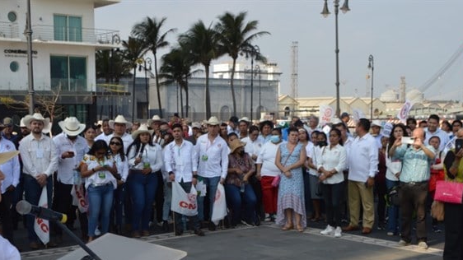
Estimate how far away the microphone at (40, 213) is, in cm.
319.5
